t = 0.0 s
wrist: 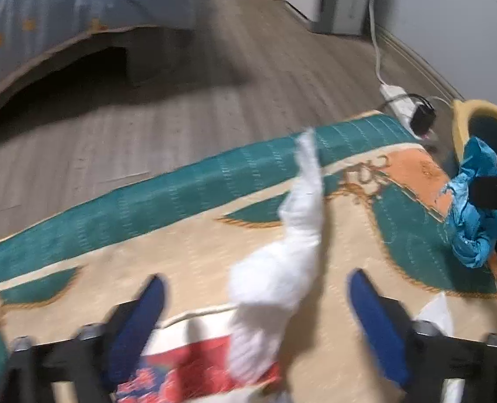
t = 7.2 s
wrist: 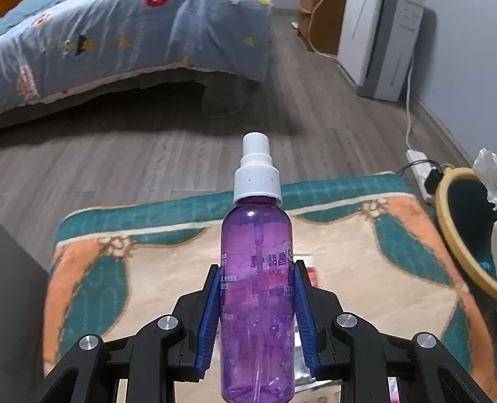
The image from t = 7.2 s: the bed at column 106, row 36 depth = 67.1 cm
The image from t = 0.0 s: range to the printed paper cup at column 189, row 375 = 11.1 cm
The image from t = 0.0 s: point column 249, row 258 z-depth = 13.8 cm
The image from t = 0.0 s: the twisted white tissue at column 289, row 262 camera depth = 13.5 cm
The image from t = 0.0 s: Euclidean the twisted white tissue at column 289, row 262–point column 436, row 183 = 15.6 cm
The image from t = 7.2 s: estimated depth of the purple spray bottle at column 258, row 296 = 9.9 cm
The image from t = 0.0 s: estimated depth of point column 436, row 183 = 18.8 cm
